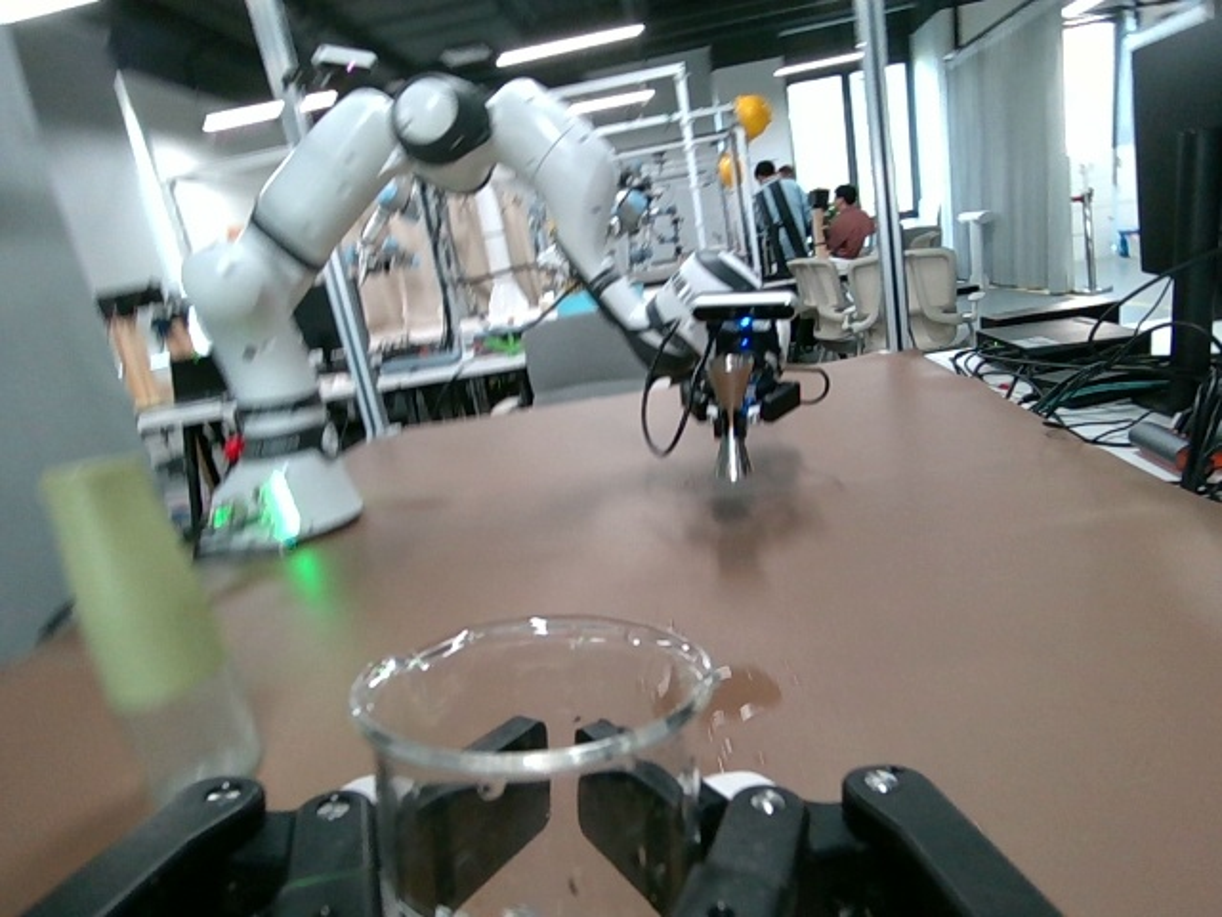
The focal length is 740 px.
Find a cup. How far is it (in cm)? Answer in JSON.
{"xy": [541, 778], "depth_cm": 9.6}
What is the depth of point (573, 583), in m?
0.727
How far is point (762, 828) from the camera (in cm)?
10.5
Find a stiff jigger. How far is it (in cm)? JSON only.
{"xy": [732, 367], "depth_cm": 79.3}
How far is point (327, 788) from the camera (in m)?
0.481
